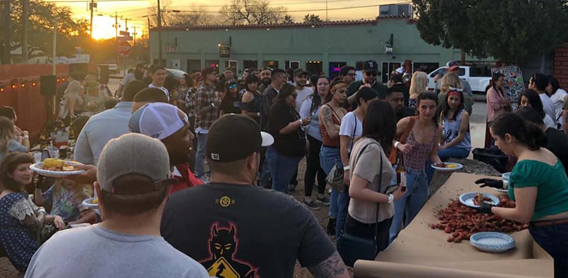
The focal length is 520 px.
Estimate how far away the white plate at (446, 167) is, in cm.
554.3
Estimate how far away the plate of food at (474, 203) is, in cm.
443.0
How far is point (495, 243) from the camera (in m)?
3.605
